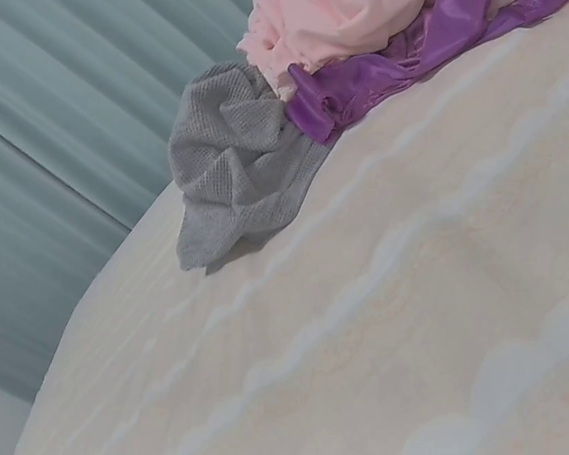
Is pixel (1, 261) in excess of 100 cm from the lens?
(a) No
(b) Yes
b

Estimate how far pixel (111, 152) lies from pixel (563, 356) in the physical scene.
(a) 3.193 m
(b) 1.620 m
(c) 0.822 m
b

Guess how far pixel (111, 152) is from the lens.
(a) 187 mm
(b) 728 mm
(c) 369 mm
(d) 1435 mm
d

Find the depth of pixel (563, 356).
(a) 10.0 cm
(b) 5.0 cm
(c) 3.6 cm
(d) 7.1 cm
d

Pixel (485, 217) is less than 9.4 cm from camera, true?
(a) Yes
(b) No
b

